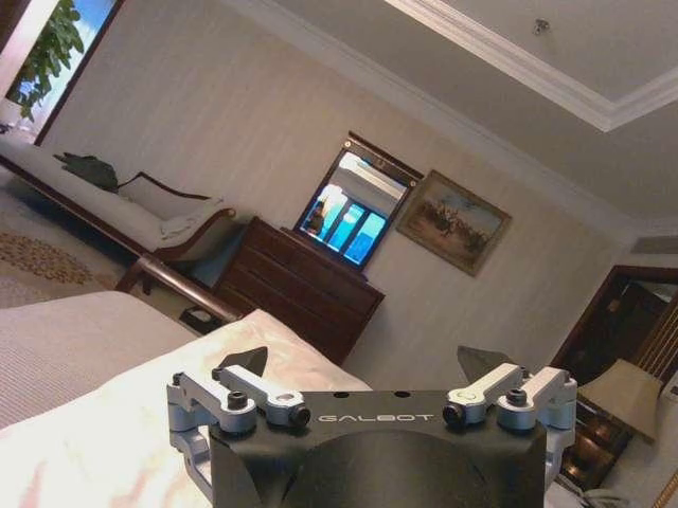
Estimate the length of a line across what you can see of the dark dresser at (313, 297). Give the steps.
Physical size ≈ 110.6 cm
Edge pixels: (235, 253), (364, 325)
Apparent size = √((364 - 235)² + (325 - 253)²) = 148 px
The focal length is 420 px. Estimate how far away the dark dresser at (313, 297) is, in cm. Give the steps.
Distance from the camera = focal length × physical size / apparent size = 420 × 110.6 / 148 = 313.9 cm
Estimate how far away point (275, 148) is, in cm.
359.7
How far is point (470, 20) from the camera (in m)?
2.486
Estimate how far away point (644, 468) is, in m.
2.172
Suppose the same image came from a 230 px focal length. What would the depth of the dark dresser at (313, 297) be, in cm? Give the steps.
Distance from the camera = focal length × physical size / apparent size = 230 × 110.6 / 148 = 171.9 cm
